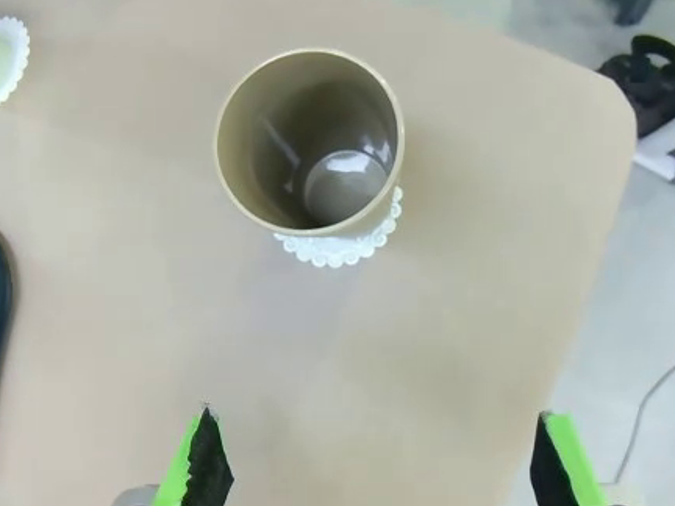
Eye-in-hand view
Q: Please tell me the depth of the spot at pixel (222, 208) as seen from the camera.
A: It's roughly 41.4 centimeters from the lens.
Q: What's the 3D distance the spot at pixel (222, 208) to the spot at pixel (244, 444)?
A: About 17.6 centimeters apart.
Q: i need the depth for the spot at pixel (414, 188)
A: That's 39.7 centimeters.
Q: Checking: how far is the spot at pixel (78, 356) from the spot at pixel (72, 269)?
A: Around 7.1 centimeters, point to point.
